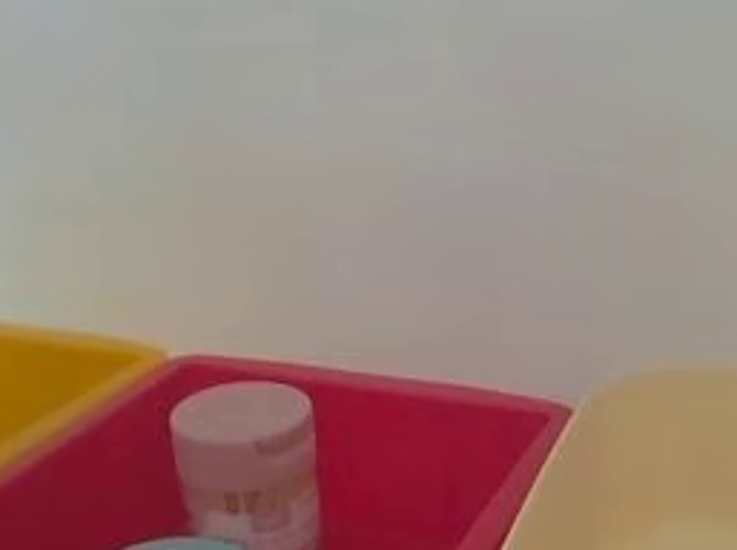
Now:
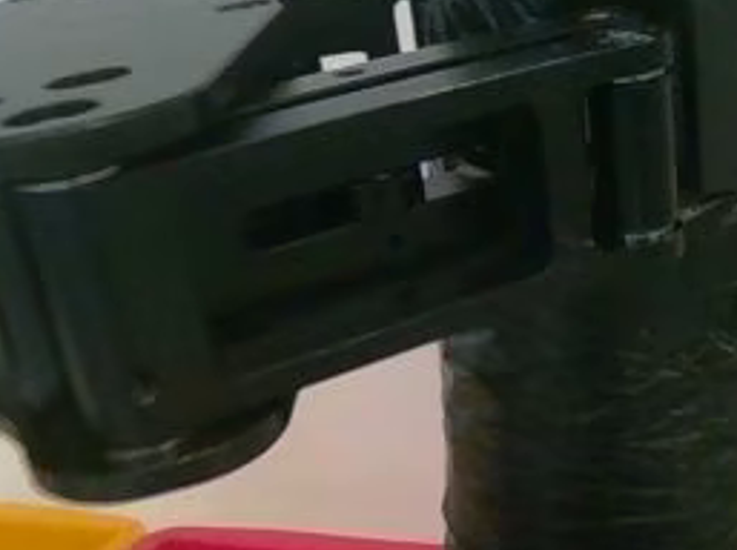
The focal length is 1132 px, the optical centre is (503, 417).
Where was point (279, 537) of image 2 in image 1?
[281, 366]
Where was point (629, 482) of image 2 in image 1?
moved
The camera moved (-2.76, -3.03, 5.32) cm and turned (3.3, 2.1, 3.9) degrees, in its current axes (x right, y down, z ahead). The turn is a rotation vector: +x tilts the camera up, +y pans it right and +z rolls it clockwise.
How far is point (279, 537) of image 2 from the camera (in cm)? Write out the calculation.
Same point in image 1: (281, 366)
Lens distortion: small
Corrected for the turn = (281, 366) rotated by (-3.3, -2.1, -3.9) degrees = (237, 448)
Shift in y = 448 - 537 = -89 px
Pixels from centre = 448 - 417 = 31 px
Depth = (focal length * move down - pixels from centre * move ahead) / shift = (1132 * (-3.03) - 31 * 5.32) / (-89) = (-3429.96 - 164.92) / (-89) = -3594.88 / (-89) = 40.4 cm
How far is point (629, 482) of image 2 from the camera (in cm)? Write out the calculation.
Same point in image 1: it moved, so can't triangulate
Depth by eye ≈ 11.6 cm
